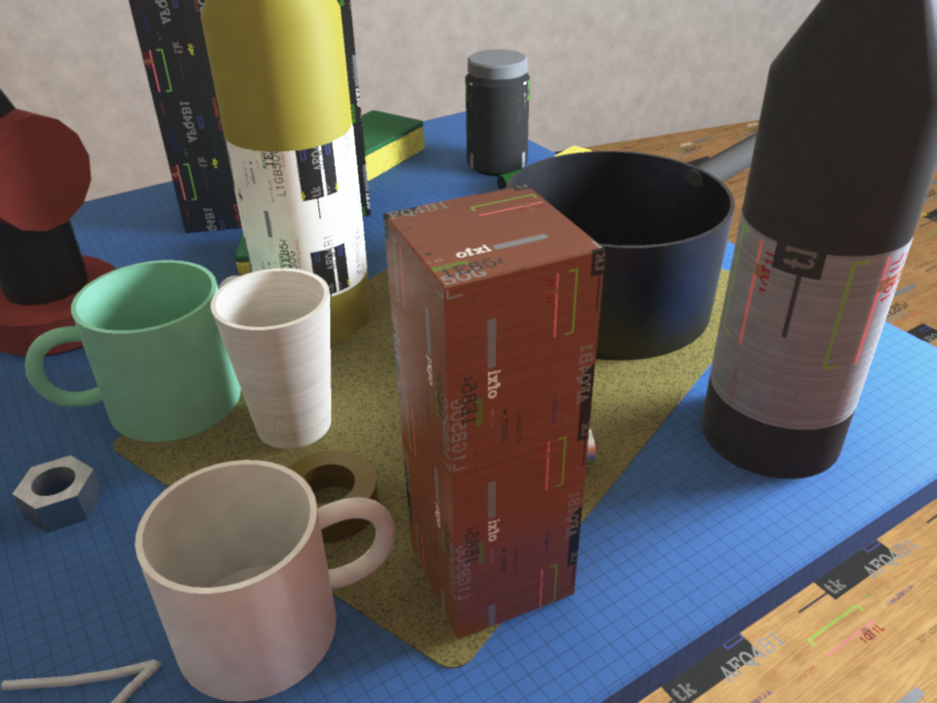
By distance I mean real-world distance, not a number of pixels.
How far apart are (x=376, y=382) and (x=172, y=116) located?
328 millimetres

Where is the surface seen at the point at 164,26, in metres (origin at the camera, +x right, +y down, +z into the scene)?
(-0.252, -0.268, 0.675)

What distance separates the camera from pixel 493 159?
0.862 m

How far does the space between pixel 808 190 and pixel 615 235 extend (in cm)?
32.2

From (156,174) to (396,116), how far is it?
2.183m

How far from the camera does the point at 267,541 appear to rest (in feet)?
1.427

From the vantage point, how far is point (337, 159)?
55.6 cm

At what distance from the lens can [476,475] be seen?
0.350 m

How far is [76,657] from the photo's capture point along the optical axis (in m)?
0.408

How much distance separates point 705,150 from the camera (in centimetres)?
330.9

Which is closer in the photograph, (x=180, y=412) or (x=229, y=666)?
(x=229, y=666)

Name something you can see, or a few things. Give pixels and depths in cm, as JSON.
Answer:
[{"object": "mug", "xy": [240, 544], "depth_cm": 43.3}, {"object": "pot", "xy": [641, 211], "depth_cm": 70.0}]

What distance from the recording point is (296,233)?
56.8cm

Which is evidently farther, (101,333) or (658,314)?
(658,314)

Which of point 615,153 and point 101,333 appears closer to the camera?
point 101,333

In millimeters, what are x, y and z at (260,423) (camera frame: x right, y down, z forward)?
(-133, 46, 520)

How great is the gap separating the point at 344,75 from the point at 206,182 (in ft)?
0.881

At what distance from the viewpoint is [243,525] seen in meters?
0.427
